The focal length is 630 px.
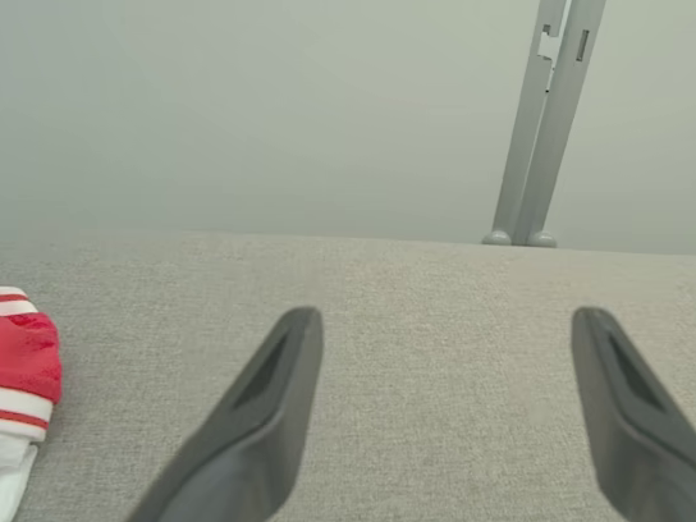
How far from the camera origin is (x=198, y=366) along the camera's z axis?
0.332 metres

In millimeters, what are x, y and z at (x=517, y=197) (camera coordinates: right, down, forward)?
(221, -84, 801)

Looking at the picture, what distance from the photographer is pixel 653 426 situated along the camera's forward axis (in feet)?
0.243

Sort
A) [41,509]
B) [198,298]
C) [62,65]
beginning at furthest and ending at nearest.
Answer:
[62,65] → [198,298] → [41,509]

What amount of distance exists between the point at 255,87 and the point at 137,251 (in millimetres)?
327

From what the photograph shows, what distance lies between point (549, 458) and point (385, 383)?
0.302ft

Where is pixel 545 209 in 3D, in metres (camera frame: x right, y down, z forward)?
(0.262, -0.070, 0.810)

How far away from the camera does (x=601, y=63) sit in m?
0.723

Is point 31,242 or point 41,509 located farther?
point 31,242

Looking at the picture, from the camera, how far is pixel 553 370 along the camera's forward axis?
0.344m

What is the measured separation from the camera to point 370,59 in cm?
70.5

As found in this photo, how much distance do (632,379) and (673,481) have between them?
19mm

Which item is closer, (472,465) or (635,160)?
(472,465)

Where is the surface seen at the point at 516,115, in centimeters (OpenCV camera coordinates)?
(20.3, -17.7, 74.6)

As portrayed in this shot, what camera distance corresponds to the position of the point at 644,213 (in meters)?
0.823

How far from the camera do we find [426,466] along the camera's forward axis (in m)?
0.280

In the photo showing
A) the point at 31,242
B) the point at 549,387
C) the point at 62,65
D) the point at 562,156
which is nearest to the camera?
the point at 549,387

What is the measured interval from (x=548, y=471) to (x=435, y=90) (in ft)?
1.752

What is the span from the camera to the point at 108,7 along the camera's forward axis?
0.667m

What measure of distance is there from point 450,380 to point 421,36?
48.0 centimetres

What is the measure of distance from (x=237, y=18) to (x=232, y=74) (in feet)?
0.190

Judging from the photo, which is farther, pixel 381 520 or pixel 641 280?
pixel 641 280

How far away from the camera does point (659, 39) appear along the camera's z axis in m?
0.712
